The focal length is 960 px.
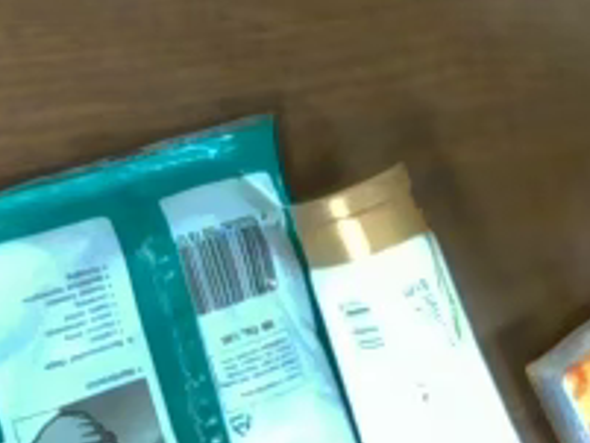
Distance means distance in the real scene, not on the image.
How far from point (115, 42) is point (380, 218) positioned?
0.126 meters

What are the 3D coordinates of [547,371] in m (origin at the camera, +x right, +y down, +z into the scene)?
(0.101, 0.060, 0.413)

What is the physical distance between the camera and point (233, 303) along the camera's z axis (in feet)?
1.227

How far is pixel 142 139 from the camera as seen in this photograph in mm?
380

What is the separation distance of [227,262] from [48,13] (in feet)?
0.403

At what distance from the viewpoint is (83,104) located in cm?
37.3

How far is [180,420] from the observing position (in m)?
0.361

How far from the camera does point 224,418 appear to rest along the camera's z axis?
368 millimetres

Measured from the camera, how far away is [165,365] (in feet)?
1.187

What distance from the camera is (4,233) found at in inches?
13.75

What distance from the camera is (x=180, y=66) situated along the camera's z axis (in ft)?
1.270

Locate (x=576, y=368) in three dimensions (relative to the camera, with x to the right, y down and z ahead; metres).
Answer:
(0.111, 0.058, 0.407)

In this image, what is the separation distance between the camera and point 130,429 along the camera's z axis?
0.354m

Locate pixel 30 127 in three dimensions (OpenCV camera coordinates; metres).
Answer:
(-0.105, -0.037, 0.366)
